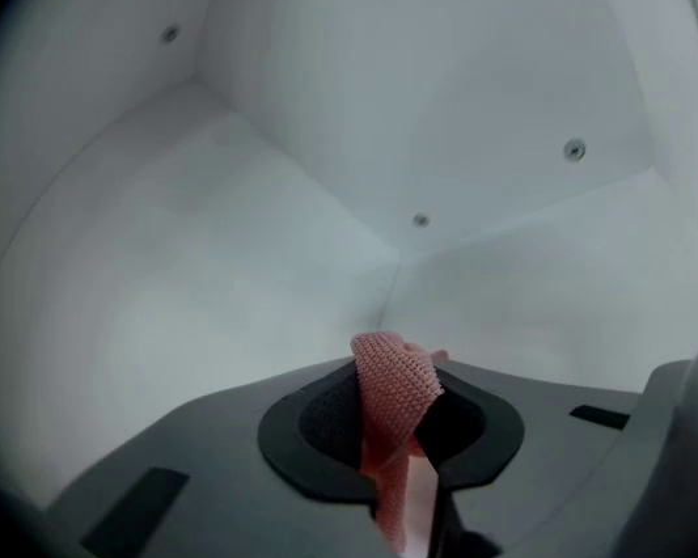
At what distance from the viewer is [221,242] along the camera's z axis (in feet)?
0.434

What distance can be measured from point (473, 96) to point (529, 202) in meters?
0.086

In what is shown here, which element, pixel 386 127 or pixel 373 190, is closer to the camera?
pixel 386 127

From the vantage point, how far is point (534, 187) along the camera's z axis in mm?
92

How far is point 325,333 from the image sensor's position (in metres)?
0.165

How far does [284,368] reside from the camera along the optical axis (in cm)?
14.4

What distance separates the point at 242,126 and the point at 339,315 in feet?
0.628

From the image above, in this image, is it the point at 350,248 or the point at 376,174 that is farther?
the point at 350,248

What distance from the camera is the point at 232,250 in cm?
13.6

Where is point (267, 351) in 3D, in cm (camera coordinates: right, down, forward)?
(-5.9, 5.3, 14.0)

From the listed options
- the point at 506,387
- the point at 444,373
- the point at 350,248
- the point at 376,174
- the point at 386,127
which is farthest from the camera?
the point at 350,248

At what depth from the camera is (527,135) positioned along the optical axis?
2.77 inches

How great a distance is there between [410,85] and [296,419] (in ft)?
0.556

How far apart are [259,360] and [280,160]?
165 mm

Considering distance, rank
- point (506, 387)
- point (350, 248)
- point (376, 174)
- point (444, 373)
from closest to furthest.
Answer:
point (506, 387) < point (444, 373) < point (376, 174) < point (350, 248)

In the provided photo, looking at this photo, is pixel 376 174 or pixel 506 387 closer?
pixel 506 387

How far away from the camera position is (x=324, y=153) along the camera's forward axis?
153mm

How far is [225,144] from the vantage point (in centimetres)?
13.5

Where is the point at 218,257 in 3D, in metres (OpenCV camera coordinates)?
(-0.093, -0.013, 0.130)

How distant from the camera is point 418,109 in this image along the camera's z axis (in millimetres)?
93

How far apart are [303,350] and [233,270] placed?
0.078 metres

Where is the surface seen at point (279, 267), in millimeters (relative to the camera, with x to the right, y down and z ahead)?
(-54, -8, 152)

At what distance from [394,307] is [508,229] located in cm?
12.5
